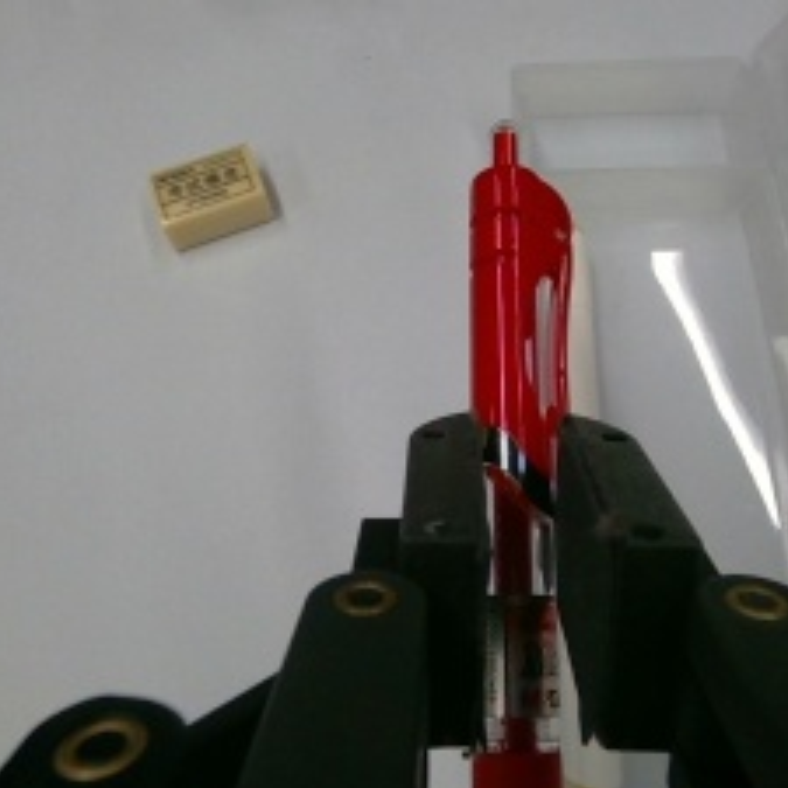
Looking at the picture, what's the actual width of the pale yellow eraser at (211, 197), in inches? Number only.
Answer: 1.3
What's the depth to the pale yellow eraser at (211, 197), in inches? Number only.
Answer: 8.8
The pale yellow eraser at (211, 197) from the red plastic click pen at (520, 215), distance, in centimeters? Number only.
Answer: 15.4
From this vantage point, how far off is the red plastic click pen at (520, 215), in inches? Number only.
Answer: 3.8
